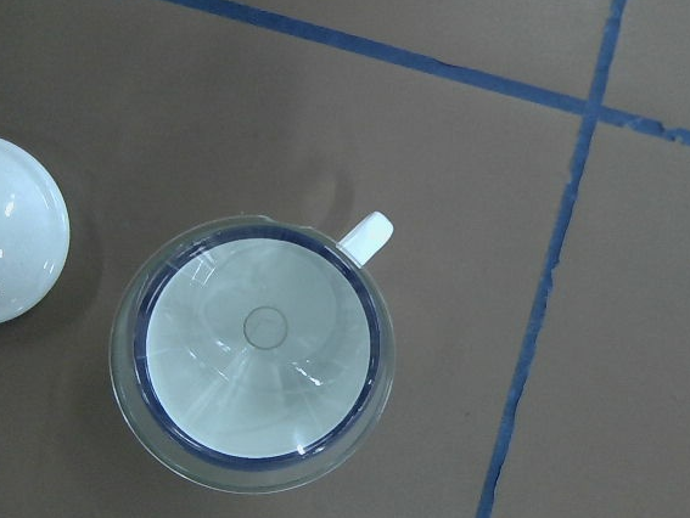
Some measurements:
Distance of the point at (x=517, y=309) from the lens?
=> 35.8 centimeters
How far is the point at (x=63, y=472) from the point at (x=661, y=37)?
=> 46.0 centimeters
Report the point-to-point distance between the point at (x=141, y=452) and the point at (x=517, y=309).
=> 25.1 centimeters
